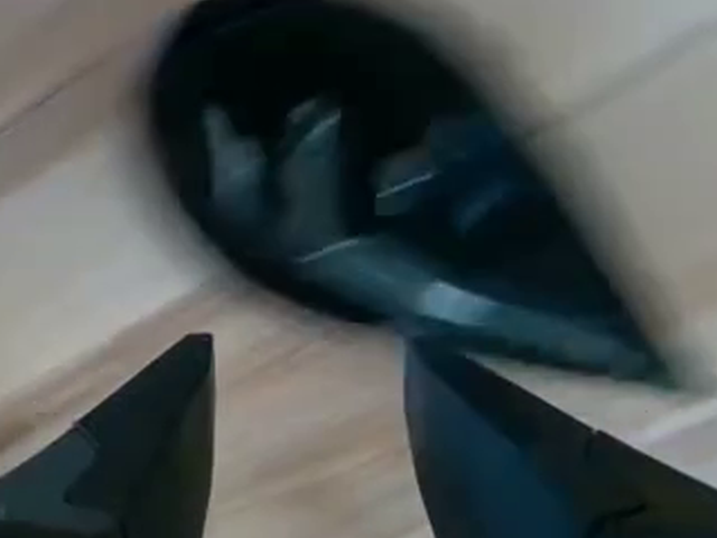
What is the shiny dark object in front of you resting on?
A light wood-look surface
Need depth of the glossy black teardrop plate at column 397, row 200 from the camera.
Its depth is about 119 millimetres.
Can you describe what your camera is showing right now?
A shiny, dark, teardrop-shaped object lies on a light wood-look surface, with two dark gripper fingers at the bottom of the view.
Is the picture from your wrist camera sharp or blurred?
Blurred
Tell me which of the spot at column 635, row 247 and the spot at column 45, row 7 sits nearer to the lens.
It looks like the spot at column 45, row 7 is nearer.
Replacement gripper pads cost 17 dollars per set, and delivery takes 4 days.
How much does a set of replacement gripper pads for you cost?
17 dollars
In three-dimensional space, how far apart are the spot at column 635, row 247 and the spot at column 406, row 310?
Around 49 millimetres.
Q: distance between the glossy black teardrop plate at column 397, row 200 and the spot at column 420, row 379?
The distance is about 33 millimetres.
